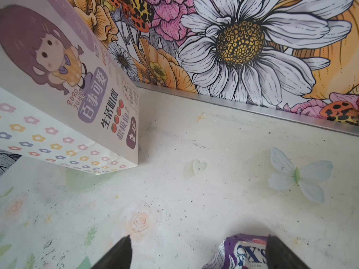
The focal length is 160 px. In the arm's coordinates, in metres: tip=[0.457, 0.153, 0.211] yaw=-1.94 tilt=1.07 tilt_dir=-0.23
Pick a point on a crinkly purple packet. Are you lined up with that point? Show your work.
Crinkly purple packet: at (236, 260)
Going straight down, the gripper lands at: (226, 259)
Error right in the picture ≈ 0.015 m
Error up in the picture ≈ -0.003 m
Picture right, in the arm's axes = (cos(yaw), sin(yaw)) = (cos(-1.94), sin(-1.94)) = (-0.361, -0.933)
Picture up, in the arm's axes = (-sin(yaw), cos(yaw)) = (0.933, -0.361)
Move = error right × picture right + error up × picture up = 0.015 × (-0.361, -0.933) + (-0.003) × (0.933, -0.361) = (-0.008, -0.013) m
Goal = tip + move = (0.457, 0.153) + (-0.008, -0.013) = (0.449, 0.140) m
Distance to move = √((-0.008)² + (-0.013)²) = 0.015 m
Lined up (within 0.02 m)? 0.015 < 0.02, so yes
